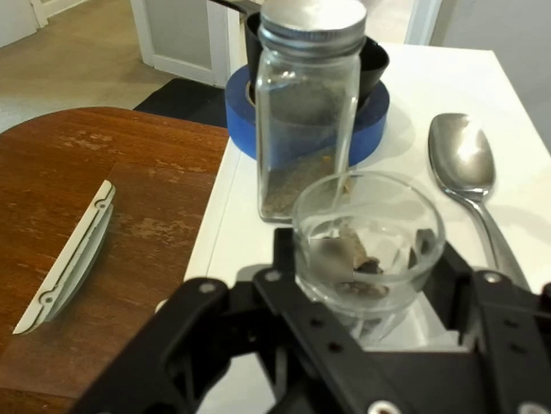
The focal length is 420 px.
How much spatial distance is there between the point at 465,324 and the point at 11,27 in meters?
3.053

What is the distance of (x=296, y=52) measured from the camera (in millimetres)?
161

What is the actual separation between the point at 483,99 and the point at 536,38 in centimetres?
159.8

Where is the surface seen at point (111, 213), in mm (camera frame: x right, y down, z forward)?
(-195, 8, 504)

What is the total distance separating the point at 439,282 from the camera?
0.142 meters

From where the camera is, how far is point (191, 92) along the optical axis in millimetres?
2222

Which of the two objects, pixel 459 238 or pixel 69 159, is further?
pixel 69 159

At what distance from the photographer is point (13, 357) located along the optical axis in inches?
14.89

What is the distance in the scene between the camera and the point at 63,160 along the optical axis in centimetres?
57.4

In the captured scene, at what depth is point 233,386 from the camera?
16.5 centimetres

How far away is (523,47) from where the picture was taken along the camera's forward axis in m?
1.617

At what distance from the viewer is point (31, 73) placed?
224.9 centimetres

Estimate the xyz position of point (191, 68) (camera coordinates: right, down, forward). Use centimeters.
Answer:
(-45.6, -75.0, 229.3)

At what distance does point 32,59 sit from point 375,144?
2.636m

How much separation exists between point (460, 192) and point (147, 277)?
1.061 ft

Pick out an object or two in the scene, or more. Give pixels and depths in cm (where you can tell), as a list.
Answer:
- taller lidded jar (306,115): 18.0 cm
- small glass (372,230)
- spoon (460,156): 24.5 cm

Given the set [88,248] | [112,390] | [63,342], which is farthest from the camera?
[88,248]

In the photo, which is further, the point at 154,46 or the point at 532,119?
the point at 154,46
